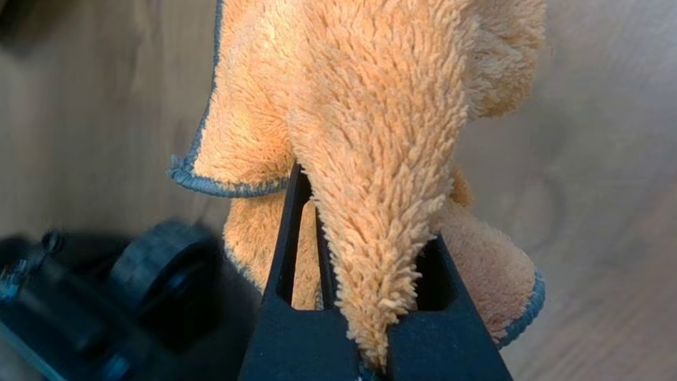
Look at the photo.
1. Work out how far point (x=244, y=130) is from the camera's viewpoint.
Approximately 11.5 centimeters.
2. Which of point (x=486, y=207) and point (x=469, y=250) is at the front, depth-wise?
Point (x=469, y=250).
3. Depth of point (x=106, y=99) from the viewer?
Approximately 57.1 centimeters.
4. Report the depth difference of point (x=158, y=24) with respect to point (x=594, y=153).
Approximately 15.8 centimeters.
